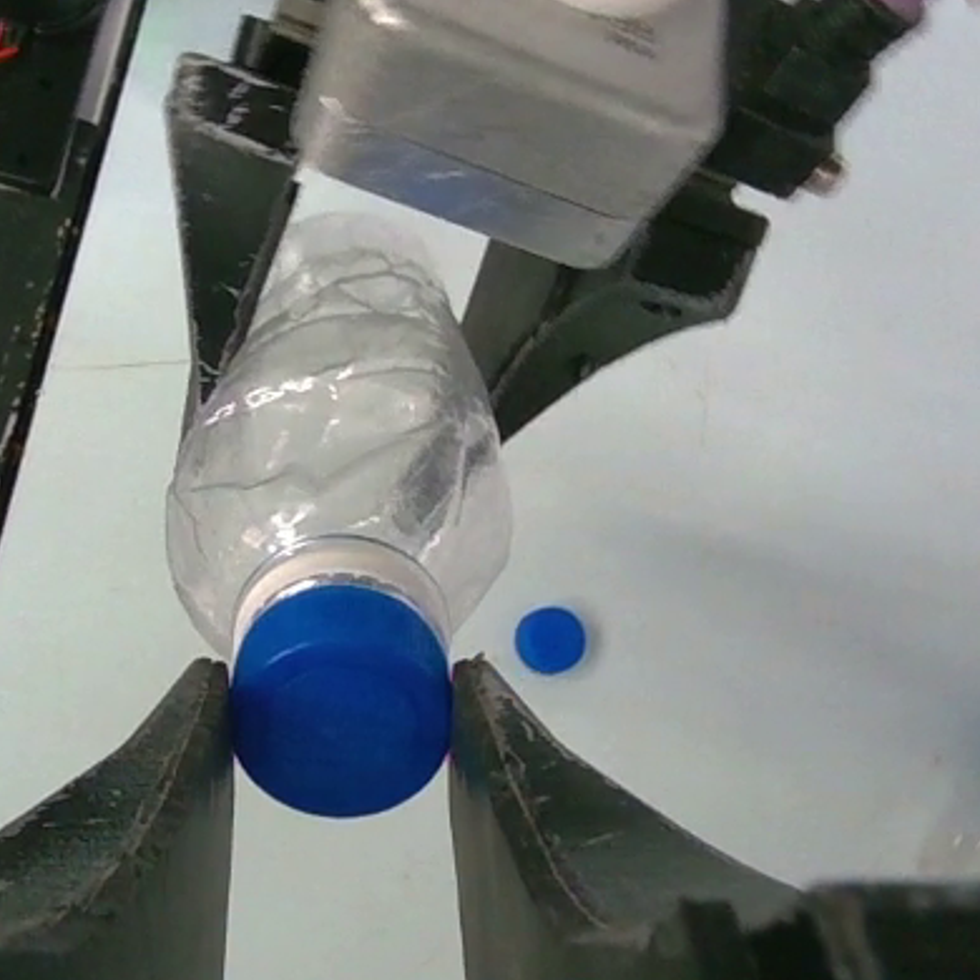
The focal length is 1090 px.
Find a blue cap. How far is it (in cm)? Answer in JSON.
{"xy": [340, 697], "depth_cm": 14.1}
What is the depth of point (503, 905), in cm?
9.5
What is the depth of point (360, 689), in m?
0.141
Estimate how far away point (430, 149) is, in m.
0.116
